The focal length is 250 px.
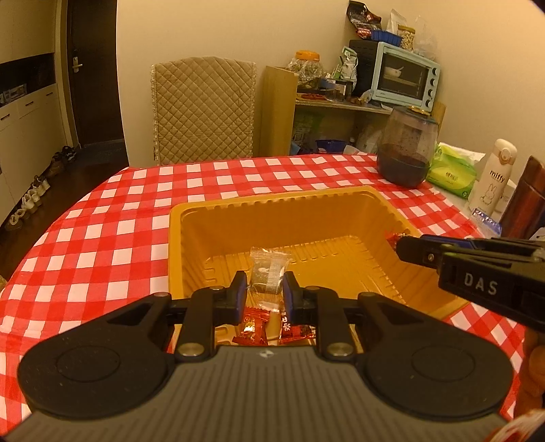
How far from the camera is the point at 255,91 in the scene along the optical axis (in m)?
1.162

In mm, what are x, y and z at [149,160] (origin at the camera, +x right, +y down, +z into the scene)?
(-612, -286, 1222)

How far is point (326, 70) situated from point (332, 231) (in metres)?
1.156

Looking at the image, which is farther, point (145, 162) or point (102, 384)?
point (145, 162)

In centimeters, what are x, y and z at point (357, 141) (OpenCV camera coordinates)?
(51.3, -41.1, 131.0)

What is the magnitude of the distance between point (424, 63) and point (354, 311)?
4.529 feet

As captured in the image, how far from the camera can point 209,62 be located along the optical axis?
85.9 cm

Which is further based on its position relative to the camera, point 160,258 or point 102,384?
point 160,258

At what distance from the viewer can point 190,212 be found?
0.273 metres

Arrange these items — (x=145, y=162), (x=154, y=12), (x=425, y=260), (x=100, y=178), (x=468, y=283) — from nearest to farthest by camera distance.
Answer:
(x=468, y=283)
(x=425, y=260)
(x=154, y=12)
(x=145, y=162)
(x=100, y=178)

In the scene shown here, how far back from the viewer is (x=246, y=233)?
302 millimetres

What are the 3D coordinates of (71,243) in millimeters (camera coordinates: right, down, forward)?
(-281, 41, 286)

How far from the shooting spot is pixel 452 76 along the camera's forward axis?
89.9 centimetres

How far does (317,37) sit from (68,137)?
2729mm

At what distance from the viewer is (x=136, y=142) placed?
45.24 inches

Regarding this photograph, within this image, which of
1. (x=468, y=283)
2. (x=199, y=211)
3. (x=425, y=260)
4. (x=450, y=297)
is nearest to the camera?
(x=468, y=283)

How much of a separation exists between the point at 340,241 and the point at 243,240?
135mm

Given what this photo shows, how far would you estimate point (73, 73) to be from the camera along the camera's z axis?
6.085 feet

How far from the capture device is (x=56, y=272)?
24.1 centimetres

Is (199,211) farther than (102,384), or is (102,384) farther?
(199,211)

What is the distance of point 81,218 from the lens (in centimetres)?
32.8

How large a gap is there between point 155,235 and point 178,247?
0.119 m

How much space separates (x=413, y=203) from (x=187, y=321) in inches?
18.88
